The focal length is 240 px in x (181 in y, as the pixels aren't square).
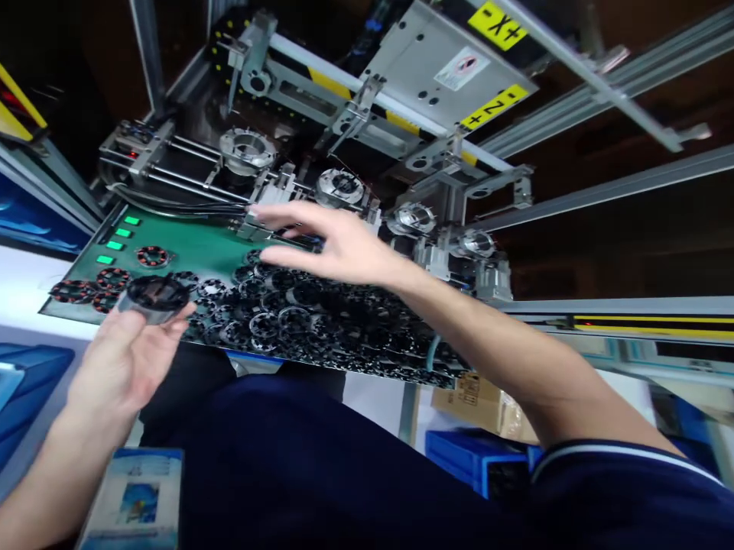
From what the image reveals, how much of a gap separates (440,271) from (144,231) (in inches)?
23.21

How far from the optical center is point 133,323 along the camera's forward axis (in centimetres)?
13.2

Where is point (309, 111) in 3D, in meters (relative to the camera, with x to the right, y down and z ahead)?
(-0.107, -0.415, 0.449)

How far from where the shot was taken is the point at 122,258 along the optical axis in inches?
12.22

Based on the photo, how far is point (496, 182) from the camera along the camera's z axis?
63.5 centimetres

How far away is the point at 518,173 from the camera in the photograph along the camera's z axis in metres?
0.589

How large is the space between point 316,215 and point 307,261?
0.195 feet

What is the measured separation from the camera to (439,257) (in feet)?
1.862

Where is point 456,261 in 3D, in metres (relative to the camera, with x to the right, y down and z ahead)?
(0.254, -0.058, 0.891)

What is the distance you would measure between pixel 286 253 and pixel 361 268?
0.245ft

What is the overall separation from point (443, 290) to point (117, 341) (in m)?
0.293

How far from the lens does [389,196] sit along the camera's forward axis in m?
0.905

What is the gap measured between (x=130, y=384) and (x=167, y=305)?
112 mm

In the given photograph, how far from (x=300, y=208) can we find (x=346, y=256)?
0.078 metres

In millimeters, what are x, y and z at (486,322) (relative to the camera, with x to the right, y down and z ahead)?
(108, 61, 294)

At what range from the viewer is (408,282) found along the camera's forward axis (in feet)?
0.859

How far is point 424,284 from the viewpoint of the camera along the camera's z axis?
0.878 feet

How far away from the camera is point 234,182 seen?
0.420 m
